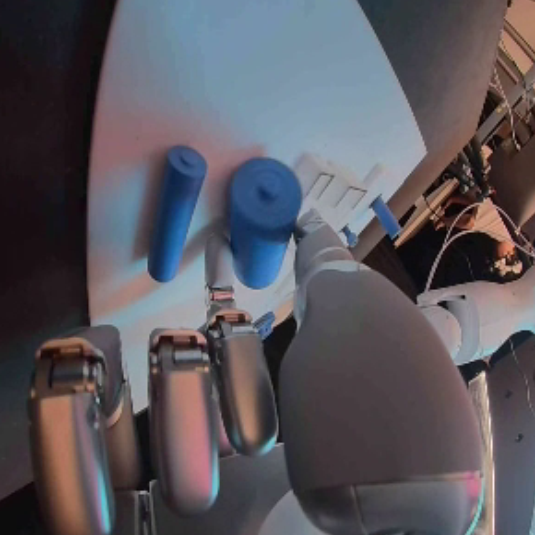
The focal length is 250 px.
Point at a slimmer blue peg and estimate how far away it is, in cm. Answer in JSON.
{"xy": [178, 211], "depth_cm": 7.9}
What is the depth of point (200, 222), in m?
0.119
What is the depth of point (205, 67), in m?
0.062
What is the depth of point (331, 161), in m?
0.154
